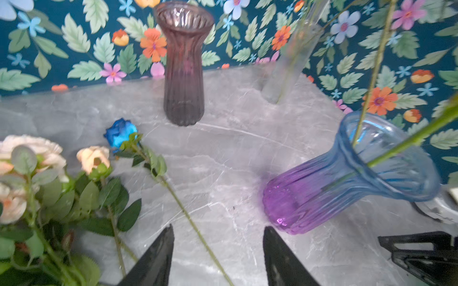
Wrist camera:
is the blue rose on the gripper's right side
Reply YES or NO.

NO

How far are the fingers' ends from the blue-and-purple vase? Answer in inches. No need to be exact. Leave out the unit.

6

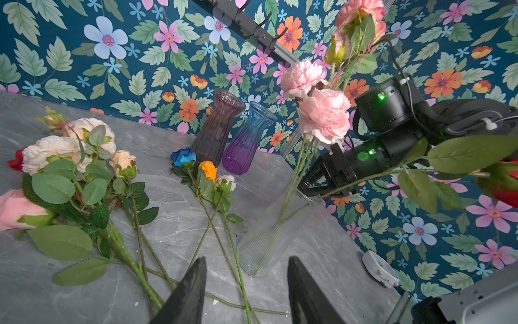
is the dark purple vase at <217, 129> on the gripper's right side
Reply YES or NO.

NO

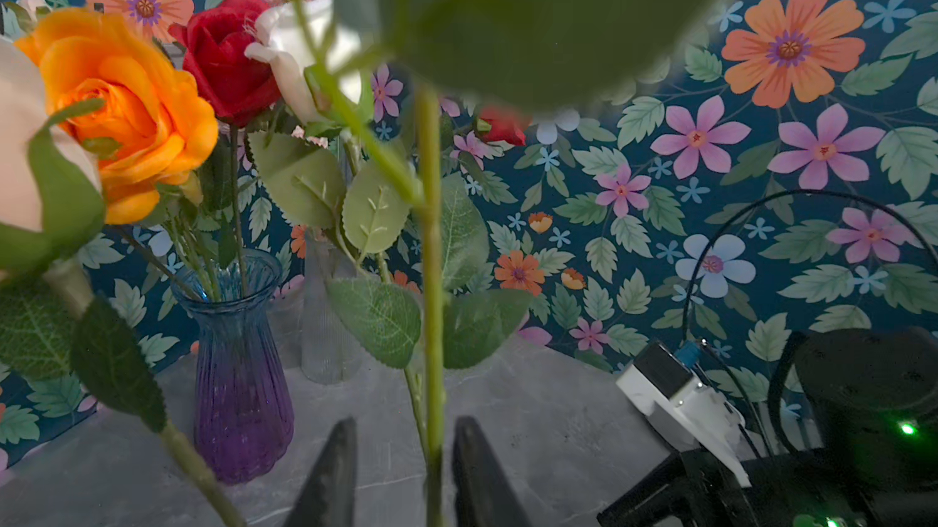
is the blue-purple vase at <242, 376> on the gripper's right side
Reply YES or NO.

NO

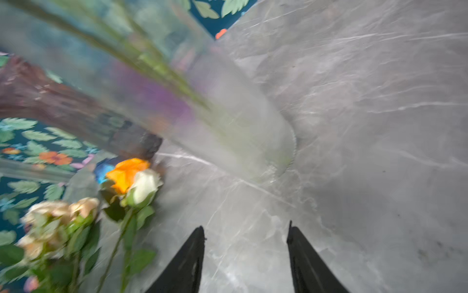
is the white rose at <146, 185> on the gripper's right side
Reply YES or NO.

NO

